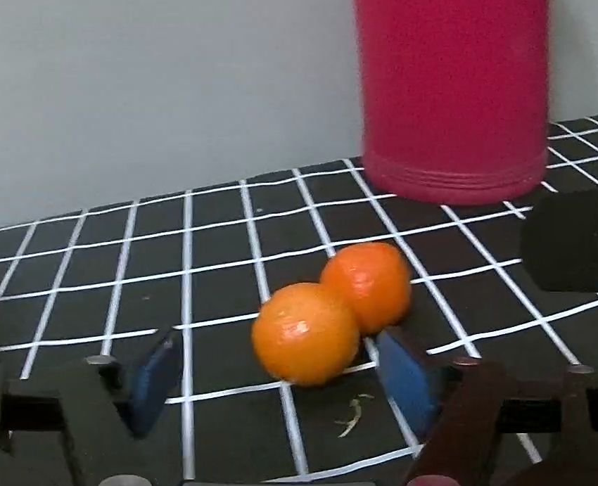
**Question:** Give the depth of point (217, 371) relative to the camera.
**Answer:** Roughly 8.5 in from the viewpoint.

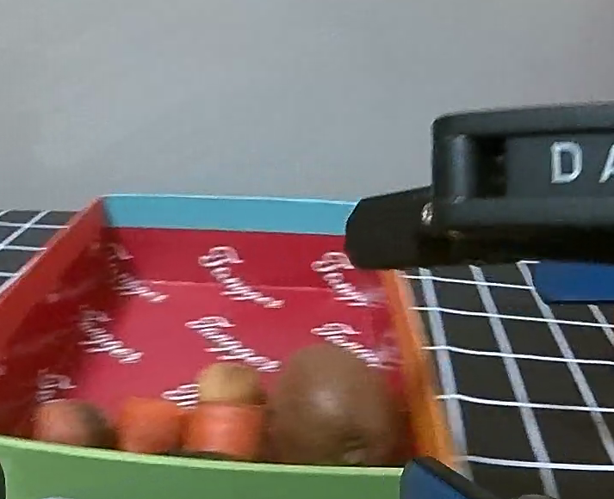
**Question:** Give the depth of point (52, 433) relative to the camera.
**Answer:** Roughly 8.4 in from the viewpoint.

